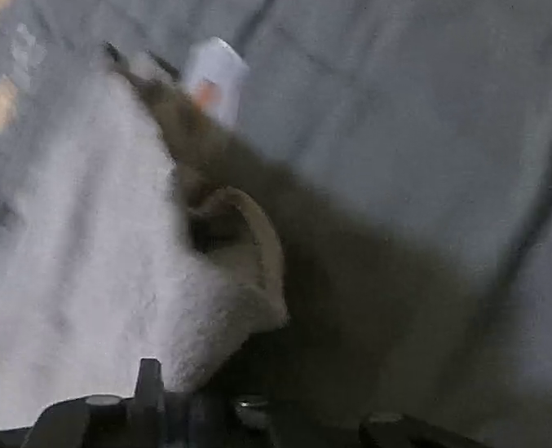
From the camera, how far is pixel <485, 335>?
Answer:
6.7 in
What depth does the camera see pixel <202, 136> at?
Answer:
11.0 in
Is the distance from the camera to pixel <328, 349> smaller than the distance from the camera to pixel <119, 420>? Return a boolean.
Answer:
false
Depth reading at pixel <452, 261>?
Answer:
7.0 in
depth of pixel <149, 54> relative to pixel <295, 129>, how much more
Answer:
4.8 in
